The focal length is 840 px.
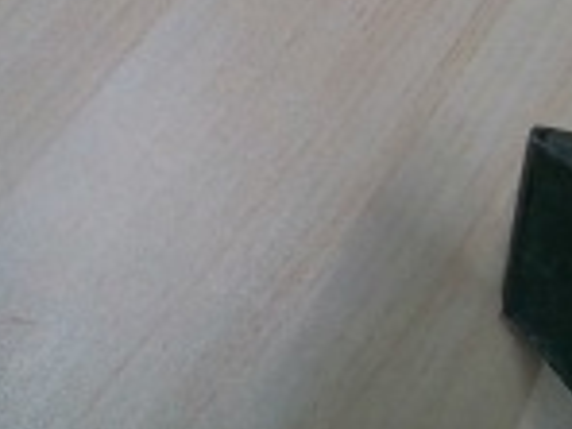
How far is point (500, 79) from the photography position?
0.13 meters

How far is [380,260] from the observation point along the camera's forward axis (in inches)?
4.40

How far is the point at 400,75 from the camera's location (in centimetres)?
12.4

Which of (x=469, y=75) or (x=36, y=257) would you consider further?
(x=469, y=75)

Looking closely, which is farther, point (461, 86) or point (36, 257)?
point (461, 86)

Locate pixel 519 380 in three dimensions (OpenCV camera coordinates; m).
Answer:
(0.026, 0.019, 0.109)

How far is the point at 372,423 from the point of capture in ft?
0.34

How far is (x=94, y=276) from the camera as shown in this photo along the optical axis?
0.340 ft

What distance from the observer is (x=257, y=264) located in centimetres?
10.8

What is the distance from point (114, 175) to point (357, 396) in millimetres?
40

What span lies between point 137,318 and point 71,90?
3.4cm

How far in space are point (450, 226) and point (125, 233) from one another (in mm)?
42

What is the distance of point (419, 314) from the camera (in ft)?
0.36

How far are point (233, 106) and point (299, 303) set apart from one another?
0.03m

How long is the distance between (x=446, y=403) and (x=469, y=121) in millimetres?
39

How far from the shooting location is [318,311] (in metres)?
0.11

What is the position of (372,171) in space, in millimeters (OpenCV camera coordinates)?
(11, -6, 117)

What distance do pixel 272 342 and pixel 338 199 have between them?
2.2 centimetres

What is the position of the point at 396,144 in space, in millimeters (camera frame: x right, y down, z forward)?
(14, -10, 119)

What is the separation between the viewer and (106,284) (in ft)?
0.34
